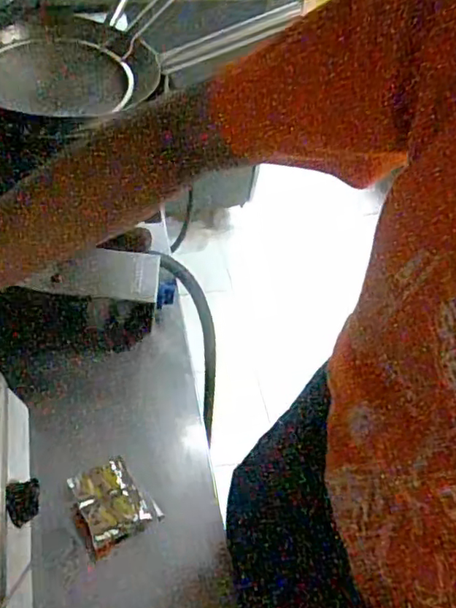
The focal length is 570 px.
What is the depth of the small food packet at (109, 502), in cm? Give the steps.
Opposite edges: (85, 471), (130, 538)
Physical size: about 9.1 cm
Size in the image = sqrt((130 - 85)^2 + (538 - 471)^2) = 81 px
Depth = focal length * physical size / size in the image = 570 * 9.1 / 81 = 64.0 cm
